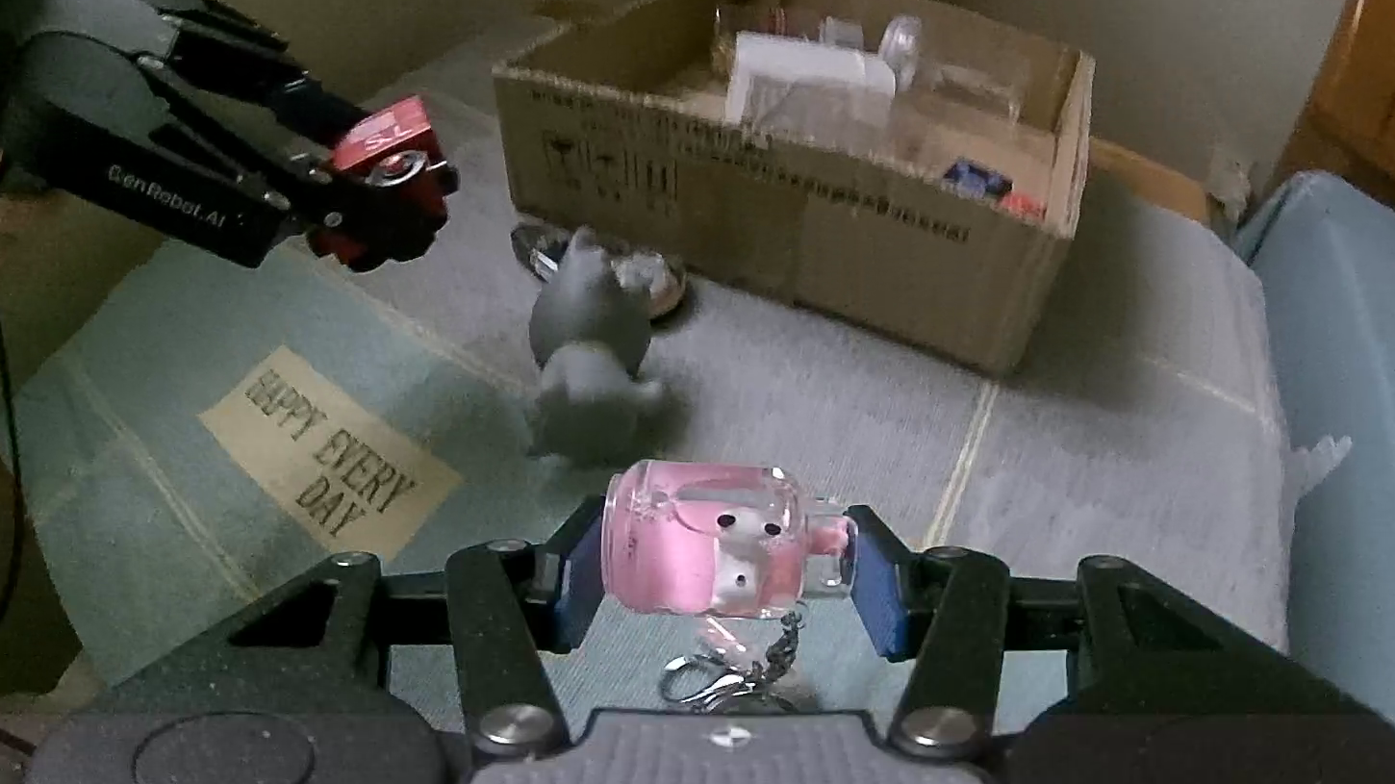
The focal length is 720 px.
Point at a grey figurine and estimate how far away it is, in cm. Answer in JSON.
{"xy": [591, 331], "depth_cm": 23.1}
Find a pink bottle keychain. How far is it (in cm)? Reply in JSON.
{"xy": [730, 540], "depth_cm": 11.9}
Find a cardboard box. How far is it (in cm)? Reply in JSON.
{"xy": [618, 140], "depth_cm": 28.2}
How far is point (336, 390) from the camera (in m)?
0.254
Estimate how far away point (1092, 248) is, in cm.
35.4
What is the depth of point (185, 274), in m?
0.293
